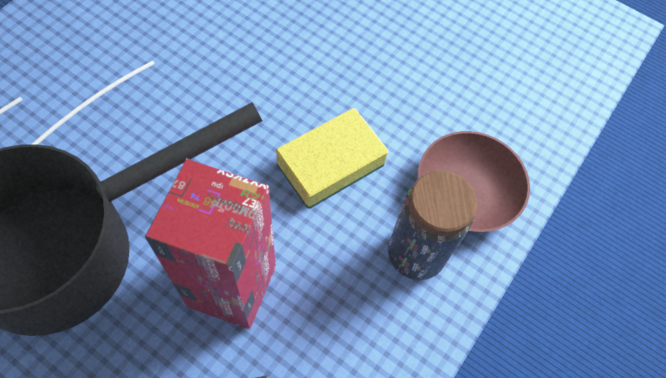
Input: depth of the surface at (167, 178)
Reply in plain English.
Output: The camera is separated from the surface at (167, 178) by 27.2 inches.
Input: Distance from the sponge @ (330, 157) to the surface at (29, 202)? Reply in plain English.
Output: Taking depth into account, the surface at (29, 202) and the sponge @ (330, 157) are 13.3 inches apart.
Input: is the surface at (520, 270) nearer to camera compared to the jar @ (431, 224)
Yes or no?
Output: No
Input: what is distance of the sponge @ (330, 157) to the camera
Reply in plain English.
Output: From the viewpoint of this photo, the sponge @ (330, 157) is 26.6 inches away.
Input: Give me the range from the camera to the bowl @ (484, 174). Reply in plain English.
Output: The camera depth at the bowl @ (484, 174) is 28.0 inches.
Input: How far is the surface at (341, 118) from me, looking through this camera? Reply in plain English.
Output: The z-distance from the camera to the surface at (341, 118) is 27.5 inches.
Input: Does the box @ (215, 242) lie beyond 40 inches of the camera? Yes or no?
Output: No
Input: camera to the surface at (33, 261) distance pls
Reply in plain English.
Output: The distance from the camera to the surface at (33, 261) is 25.0 inches.
